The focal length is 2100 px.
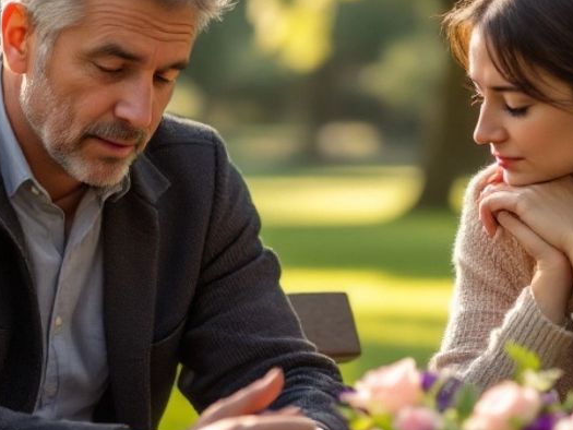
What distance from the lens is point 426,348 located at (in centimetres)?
1222

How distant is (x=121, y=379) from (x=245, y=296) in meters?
0.35

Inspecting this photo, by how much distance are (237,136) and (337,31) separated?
26.3ft

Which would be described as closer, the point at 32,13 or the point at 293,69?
the point at 32,13

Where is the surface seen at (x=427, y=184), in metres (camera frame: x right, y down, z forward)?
(1.77, -0.38, 26.54)

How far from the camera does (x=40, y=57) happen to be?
4.49 metres

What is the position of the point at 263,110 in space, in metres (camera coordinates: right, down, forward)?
(-0.76, -3.46, 69.63)

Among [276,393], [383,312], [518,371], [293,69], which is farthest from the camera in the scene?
[293,69]

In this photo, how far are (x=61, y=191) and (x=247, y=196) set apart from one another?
1.58 feet

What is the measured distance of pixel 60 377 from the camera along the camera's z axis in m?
4.54

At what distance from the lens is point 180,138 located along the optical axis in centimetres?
476

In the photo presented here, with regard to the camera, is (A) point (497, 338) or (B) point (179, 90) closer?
(A) point (497, 338)

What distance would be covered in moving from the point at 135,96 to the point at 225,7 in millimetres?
410

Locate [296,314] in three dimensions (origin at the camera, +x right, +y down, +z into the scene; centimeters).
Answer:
(2, 24, 505)

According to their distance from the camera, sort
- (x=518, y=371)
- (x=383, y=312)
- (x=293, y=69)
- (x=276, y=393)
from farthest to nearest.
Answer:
(x=293, y=69), (x=383, y=312), (x=518, y=371), (x=276, y=393)

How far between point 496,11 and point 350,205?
94.0ft

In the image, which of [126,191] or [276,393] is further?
[126,191]

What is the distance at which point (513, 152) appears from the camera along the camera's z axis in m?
4.50

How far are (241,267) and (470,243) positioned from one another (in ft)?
1.68

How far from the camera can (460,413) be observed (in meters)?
2.96

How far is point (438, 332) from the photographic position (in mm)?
13201

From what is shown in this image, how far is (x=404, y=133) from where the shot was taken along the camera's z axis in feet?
222

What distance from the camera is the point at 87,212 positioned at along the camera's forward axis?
14.9 ft
